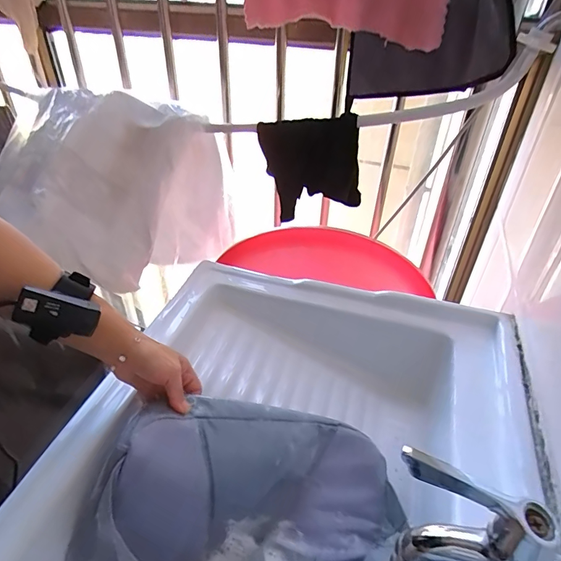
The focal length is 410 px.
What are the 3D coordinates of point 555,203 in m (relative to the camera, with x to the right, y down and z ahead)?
(0.506, -0.142, 0.759)

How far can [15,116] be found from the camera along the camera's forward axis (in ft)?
3.227

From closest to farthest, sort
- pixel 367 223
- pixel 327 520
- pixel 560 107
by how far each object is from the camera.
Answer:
pixel 327 520 → pixel 560 107 → pixel 367 223

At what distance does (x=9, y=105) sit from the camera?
0.993m

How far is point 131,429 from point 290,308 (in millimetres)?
326

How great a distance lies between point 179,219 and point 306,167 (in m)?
0.315

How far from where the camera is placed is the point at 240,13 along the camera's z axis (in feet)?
2.462

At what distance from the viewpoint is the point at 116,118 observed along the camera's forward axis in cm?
73.9

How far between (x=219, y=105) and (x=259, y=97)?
0.292 ft

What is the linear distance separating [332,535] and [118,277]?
0.535 metres

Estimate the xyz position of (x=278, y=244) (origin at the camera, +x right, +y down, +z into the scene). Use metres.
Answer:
(-0.003, -0.072, 0.840)

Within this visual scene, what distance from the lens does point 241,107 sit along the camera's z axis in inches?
34.30

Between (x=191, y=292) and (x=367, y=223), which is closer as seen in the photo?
(x=191, y=292)

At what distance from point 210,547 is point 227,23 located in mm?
847

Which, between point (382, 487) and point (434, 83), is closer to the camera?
point (382, 487)

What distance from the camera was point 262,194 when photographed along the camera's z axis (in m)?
0.889

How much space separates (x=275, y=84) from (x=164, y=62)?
235 mm

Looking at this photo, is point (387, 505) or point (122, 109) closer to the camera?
point (387, 505)

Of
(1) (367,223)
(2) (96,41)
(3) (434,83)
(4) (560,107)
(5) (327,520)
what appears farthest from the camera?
(1) (367,223)

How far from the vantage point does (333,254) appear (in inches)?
32.56

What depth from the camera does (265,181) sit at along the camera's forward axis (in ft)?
2.816

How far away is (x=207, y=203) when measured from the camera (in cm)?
82.3

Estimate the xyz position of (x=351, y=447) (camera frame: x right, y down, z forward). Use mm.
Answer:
(89, 211, 522)
